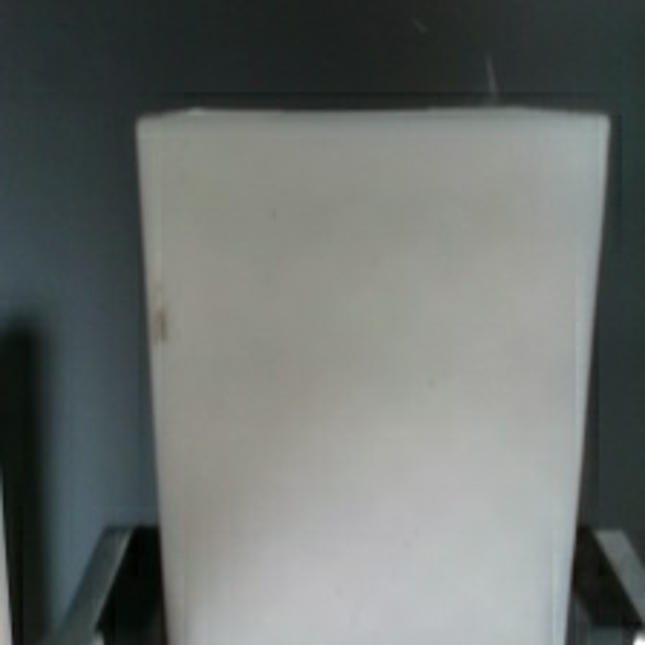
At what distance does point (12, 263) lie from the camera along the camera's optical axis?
0.632 feet

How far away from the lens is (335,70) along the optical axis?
7.33 inches

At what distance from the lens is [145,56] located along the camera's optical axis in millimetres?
181

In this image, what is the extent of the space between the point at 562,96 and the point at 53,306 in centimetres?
22.5

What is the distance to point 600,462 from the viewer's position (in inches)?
9.12

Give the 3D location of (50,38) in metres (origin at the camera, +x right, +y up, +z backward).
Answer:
(-0.108, 0.061, -0.178)

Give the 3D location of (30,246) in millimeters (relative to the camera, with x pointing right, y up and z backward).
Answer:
(-125, 17, -192)

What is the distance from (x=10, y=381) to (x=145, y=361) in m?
0.059

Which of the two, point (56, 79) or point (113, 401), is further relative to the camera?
point (113, 401)

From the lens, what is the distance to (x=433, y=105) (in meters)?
0.192

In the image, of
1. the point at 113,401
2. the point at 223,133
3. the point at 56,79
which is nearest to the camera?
the point at 223,133

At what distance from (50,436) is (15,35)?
0.321ft

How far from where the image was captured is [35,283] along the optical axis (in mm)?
195

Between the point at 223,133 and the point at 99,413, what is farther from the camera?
the point at 99,413

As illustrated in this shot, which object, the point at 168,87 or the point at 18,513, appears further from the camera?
the point at 18,513

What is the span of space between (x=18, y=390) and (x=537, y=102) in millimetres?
237

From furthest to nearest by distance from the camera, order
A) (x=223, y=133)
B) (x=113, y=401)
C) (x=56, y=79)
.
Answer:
(x=113, y=401) → (x=56, y=79) → (x=223, y=133)

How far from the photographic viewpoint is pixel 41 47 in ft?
0.585

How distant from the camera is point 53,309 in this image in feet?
0.648

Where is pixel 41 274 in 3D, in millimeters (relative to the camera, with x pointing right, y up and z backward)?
(-122, 10, -194)

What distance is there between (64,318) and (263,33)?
0.111 meters

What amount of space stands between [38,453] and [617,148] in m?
0.271

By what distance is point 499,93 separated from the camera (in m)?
0.193
